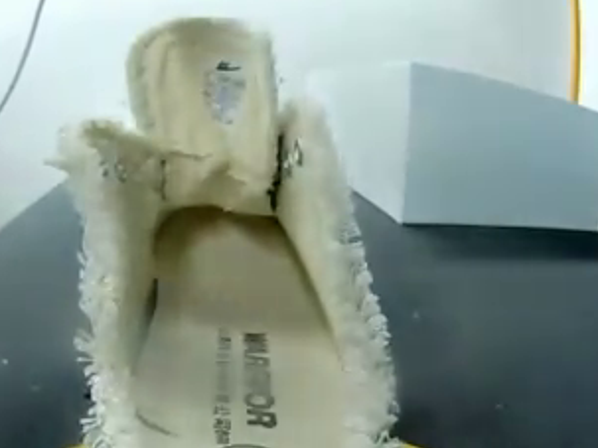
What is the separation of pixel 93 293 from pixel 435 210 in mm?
327

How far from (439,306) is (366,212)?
0.181m

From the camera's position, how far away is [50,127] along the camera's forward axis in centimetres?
131.1

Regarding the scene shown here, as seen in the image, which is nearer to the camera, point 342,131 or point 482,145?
point 482,145

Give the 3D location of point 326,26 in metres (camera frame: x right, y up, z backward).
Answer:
(0.115, 0.725, -1.407)

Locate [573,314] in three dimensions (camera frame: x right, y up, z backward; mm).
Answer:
(176, -47, -220)

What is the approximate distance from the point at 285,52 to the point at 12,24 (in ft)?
3.295

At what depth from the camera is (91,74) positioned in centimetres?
129.2

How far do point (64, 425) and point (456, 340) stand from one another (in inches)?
6.99

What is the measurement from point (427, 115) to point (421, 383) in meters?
0.248

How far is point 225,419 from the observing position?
10.1 cm

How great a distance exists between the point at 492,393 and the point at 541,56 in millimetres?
1914

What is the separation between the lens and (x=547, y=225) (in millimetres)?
403

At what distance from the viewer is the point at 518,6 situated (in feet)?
4.766

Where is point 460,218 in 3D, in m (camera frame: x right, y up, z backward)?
(0.153, 0.010, -0.377)

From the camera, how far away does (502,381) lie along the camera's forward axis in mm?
158

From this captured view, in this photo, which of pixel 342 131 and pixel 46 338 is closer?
pixel 46 338

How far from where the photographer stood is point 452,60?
59.20 inches

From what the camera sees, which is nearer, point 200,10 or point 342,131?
point 342,131

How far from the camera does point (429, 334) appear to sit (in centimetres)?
19.3

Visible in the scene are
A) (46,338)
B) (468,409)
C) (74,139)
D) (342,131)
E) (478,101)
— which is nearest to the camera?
(74,139)

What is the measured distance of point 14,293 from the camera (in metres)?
0.215

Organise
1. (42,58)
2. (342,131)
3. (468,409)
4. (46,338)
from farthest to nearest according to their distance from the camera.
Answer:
(42,58) > (342,131) > (46,338) > (468,409)
